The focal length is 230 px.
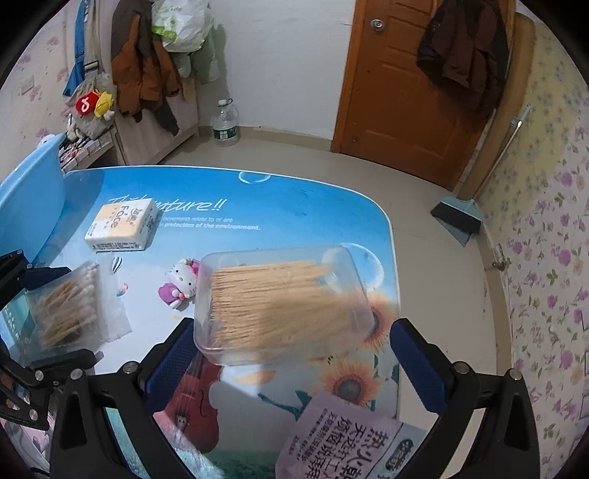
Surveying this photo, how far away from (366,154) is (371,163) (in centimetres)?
7.0

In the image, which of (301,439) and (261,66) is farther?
(261,66)

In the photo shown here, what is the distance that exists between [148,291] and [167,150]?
4.744ft

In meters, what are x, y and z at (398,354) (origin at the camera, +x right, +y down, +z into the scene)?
(0.050, 0.050, 0.094)

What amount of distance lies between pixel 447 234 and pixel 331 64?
1.132 meters

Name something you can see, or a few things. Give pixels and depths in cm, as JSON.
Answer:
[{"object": "kitty toy", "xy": [180, 282], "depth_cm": 12.7}, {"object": "red toy violin", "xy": [195, 405], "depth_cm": 9.7}, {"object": "tissue pack", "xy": [122, 228], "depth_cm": 14.3}, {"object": "blue table", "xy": [302, 206], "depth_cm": 20.4}, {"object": "snack packet", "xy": [350, 442], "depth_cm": 8.2}]

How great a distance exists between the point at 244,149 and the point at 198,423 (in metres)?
1.475

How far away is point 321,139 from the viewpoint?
132.7cm

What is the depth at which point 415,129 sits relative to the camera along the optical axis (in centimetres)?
106.6

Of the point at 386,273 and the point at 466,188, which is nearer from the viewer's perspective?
the point at 386,273

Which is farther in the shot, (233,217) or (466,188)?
(466,188)

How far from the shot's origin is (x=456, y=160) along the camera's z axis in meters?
1.099

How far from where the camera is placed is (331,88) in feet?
3.438

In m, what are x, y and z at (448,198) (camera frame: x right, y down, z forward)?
(0.849, -0.299, 1.010)

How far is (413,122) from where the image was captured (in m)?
1.032

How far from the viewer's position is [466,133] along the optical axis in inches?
36.44

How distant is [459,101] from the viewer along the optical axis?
0.802 meters

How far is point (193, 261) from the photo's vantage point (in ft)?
0.461
